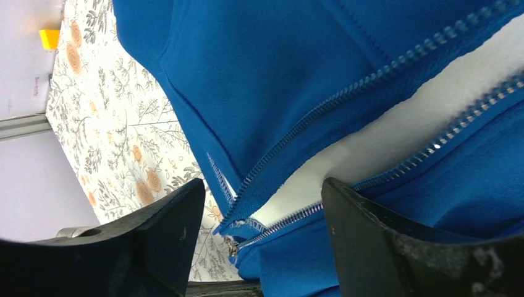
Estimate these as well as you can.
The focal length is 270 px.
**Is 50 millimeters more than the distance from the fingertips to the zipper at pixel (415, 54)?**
no

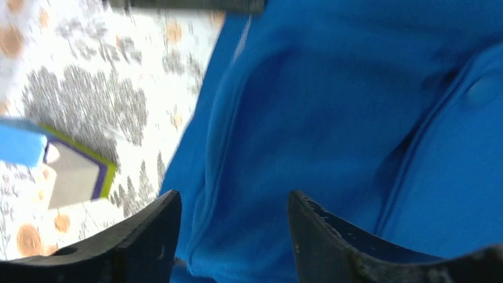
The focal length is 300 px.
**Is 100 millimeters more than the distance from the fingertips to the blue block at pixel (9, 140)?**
no

